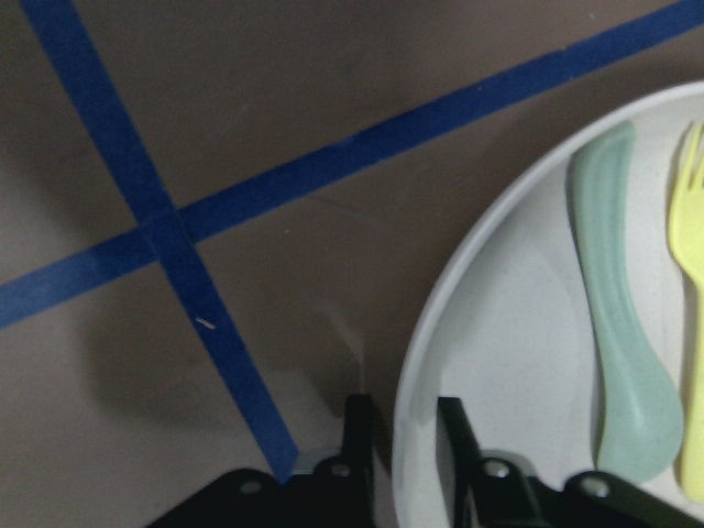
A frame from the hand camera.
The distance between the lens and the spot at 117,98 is 0.123 meters.
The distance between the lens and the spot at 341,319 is 0.160 meters.
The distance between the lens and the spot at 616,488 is 0.104 meters.
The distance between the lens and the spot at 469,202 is 0.163 meters.
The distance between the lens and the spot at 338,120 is 0.142 meters.
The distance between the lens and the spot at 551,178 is 0.154 meters.
